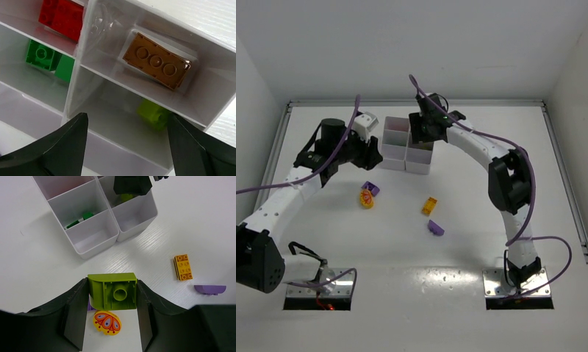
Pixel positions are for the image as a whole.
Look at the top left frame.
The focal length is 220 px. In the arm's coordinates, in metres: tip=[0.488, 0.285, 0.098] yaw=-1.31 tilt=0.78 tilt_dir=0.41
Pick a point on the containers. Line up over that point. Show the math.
Containers: at (116, 162)
Spot straight below the gripper: (141, 96)
Error right in the image ~ -0.025 m
Error up in the image ~ -0.070 m
Image right, in the arm's axes = (cos(yaw), sin(yaw)) = (cos(-1.31), sin(-1.31)) = (0.258, -0.966)
Image up, in the arm's axes = (-sin(yaw), cos(yaw)) = (0.966, 0.258)
Move = error right * image right + error up * image up = -0.025 * (0.258, -0.966) + (-0.070) * (0.966, 0.258) = (-0.074, 0.006) m
Goal = tip + move = (0.488, 0.285) + (-0.074, 0.006) = (0.414, 0.291) m
Length of the move = sqrt((-0.074)**2 + 0.006**2) = 0.074 m
Lined up already (within 0.02 m)? 0.074 >= 0.02, so no
